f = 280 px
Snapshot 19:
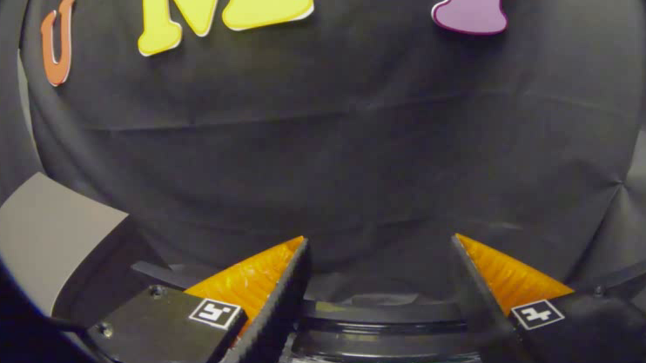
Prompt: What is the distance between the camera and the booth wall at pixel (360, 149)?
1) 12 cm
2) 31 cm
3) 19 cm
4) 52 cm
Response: 4)

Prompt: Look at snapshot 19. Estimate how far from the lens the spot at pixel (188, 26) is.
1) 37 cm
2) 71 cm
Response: 1)

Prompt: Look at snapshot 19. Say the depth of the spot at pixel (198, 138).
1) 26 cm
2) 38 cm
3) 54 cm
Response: 3)

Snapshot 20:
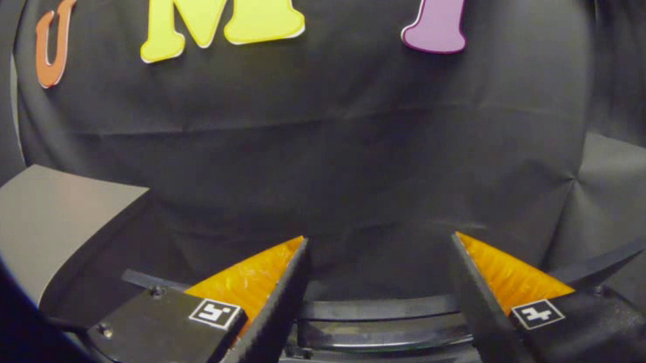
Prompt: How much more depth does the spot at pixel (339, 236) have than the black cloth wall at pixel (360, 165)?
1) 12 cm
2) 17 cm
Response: 1)

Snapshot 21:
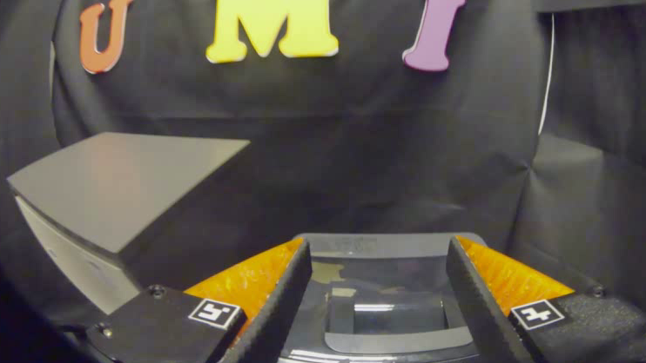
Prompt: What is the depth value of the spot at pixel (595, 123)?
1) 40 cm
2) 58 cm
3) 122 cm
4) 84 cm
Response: 1)

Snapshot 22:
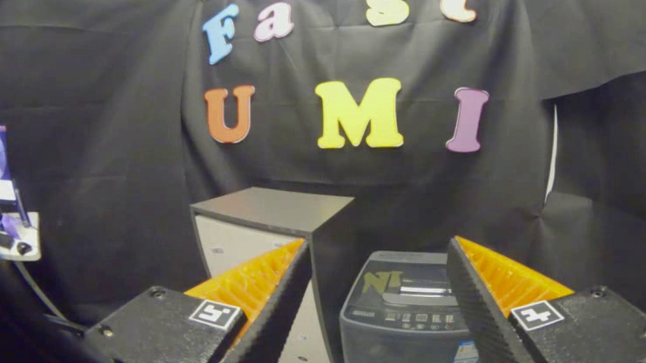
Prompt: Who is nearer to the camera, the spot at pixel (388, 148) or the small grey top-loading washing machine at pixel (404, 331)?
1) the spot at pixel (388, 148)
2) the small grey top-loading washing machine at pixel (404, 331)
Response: 2)

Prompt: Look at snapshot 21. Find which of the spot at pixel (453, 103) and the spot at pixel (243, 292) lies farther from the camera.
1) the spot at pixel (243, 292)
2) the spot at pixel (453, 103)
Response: 2)

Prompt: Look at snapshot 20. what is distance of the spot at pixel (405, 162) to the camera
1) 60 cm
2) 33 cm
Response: 1)

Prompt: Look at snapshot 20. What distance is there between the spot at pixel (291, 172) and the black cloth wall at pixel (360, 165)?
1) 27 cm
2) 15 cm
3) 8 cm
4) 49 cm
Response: 2)

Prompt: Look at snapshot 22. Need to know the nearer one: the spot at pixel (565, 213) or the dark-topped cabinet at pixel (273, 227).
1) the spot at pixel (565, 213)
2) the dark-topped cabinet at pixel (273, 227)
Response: 2)

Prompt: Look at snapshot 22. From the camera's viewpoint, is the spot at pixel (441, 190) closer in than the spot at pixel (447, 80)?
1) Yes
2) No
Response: 2)

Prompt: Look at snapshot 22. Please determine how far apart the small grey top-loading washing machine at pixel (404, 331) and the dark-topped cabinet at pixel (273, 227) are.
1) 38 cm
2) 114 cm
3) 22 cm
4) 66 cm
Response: 1)

